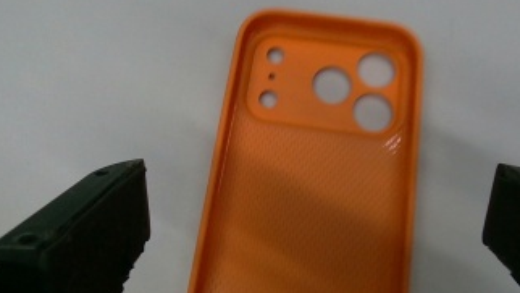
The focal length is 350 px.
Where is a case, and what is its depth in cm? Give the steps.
Pixel: (314, 225)
Endpoints: (210, 173), (414, 187)
Apparent size = sqrt((414 - 210)**2 + (187 - 173)**2) = 204 px
Physical size ~ 7.9 cm
Depth = focal length * physical size / apparent size = 350 * 7.9 / 204 = 13.6 cm
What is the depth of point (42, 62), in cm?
15.7
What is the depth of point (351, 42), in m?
0.150
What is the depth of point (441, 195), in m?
0.134
